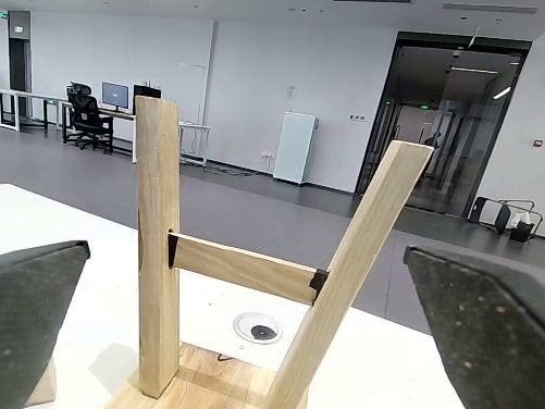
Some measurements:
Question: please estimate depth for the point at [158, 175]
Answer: That's 21.6 centimeters.

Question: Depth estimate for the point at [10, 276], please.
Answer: Somewhere near 6.1 centimeters.

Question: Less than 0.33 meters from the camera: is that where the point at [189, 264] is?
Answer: yes

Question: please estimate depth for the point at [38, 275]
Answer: Approximately 6.8 centimeters.

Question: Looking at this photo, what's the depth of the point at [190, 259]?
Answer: 22.7 centimeters, roughly.

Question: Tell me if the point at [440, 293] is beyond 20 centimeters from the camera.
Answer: no

